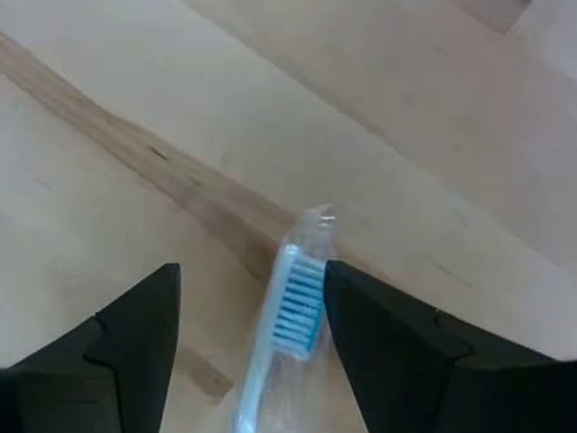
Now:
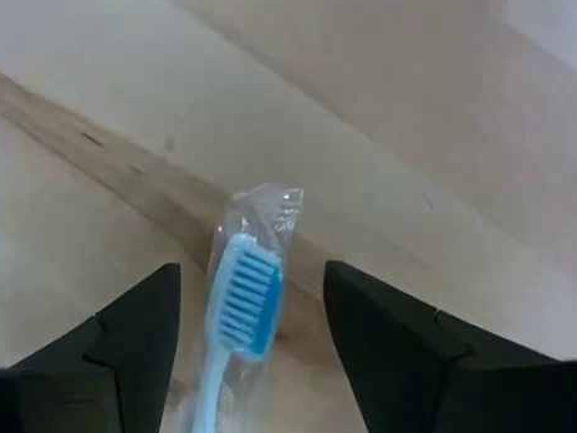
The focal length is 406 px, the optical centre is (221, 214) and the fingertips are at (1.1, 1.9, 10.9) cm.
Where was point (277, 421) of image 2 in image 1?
[330, 415]
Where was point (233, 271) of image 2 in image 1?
[287, 277]
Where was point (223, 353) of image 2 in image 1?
[271, 352]
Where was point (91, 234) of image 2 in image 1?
[151, 236]
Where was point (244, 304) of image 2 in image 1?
[298, 307]
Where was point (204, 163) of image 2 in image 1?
[257, 178]
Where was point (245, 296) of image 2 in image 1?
[299, 300]
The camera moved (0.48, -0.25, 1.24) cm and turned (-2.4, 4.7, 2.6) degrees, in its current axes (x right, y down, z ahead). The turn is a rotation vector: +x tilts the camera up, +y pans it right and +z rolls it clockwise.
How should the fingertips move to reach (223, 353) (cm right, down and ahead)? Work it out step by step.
In image 1: (271, 352)
Lens distortion: small
Without the rotation = (271, 352) rotated by (2.4, -4.7, -2.6) degrees = (243, 331)
Disparity in y = 331 - 353 = -22 px
Pixels from centre = 331 - 214 = 117 px
Depth = (focal length * move down - pixels from centre * move ahead) / disparity = (406 * (-0.25) - 117 * 1.24) / (-22) = (-101.5 - 145.08) / (-22) = -246.58 / (-22) = 11.2 cm
Right of the camera = (x - centre x) * depth / focal length = (223 - 221) * 11.2 / 406 = 0.1 cm
Down from the camera = (y - centre y) * depth / focal length = (353 - 214) * 11.2 / 406 = 3.8 cm
Offset = (right, down, depth) - fingertips = (0.1, 3.8, 11.2) - (1.1, 1.9, 10.9) = (-1.0, 1.9, 0.3) cm
Between the fingers? no
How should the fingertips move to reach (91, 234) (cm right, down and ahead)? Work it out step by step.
In image 1: (151, 236)
Lens distortion: small
Without the rotation = (151, 236) rotated by (2.4, -4.7, -2.6) degrees = (117, 223)
Disparity in x = 117 - 91 = 26 px
Pixels from centre = 117 - 221 = -104 px
Depth = (focal length * move right - pixels from centre * move ahead) / disparity = (406 * 0.48 - (-104) * 1.24) / 26 = (194.88 - (-128.96)) / 26 = 323.84 / 26 = 12.5 cm
Right of the camera = (x - centre x) * depth / focal length = (91 - 221) * 12.5 / 406 = -4.0 cm
Down from the camera = (y - centre y) * depth / focal length = (234 - 214) * 12.5 / 406 = 0.6 cm
Offset = (right, down, depth) - fingertips = (-4.0, 0.6, 12.5) - (1.1, 1.9, 10.9) = (-5.1, -1.3, 1.6) cm
Between the fingers? no
